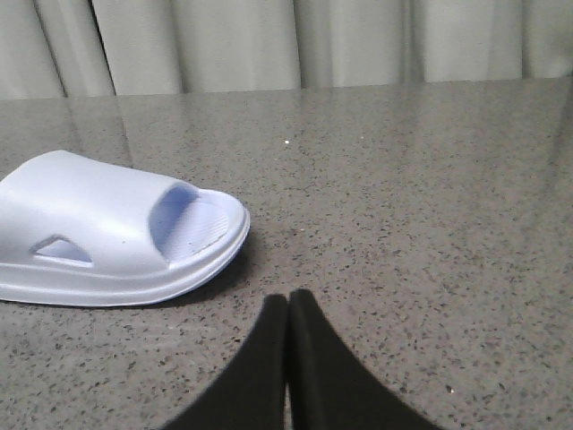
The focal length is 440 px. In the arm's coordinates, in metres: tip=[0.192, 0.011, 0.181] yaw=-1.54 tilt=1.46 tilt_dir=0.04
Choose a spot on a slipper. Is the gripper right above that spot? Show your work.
Slipper: pixel (106, 233)
Going straight down, the gripper lands: below the image
Offset right in the image: about -0.091 m
Offset up in the image: about 0.099 m
Image right, in the arm's axes = (cos(yaw), sin(yaw)) = (cos(-1.54), sin(-1.54)) = (0.031, -1.000)
Image up, in the arm's axes = (-sin(yaw), cos(yaw)) = (1.000, 0.031)
Move = offset right * image right + offset up * image up = -0.091 * (0.031, -1.000) + 0.099 * (1.000, 0.031) = (0.096, 0.094) m
Goal = tip + move = (0.192, 0.011) + (0.096, 0.094) = (0.288, 0.105) m
Distance to move = sqrt(0.096^2 + 0.094^2) = 0.134 m
Lined up (within 0.02 m)? 0.134 >= 0.02, so no
